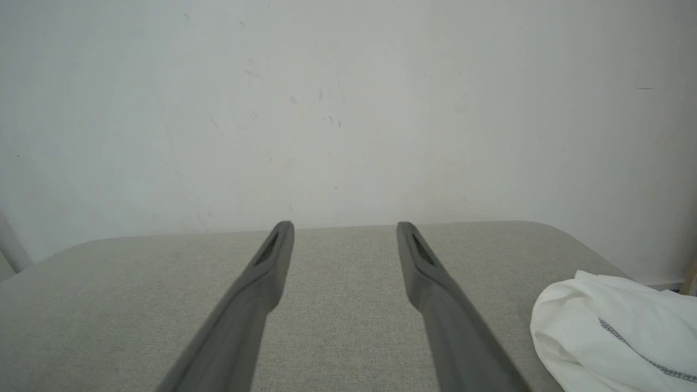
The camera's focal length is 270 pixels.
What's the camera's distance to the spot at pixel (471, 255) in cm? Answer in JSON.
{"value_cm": 40}

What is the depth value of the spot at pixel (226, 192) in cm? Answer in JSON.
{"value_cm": 69}

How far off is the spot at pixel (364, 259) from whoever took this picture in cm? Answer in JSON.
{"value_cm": 40}

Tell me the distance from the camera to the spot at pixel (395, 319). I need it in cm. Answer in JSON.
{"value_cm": 29}

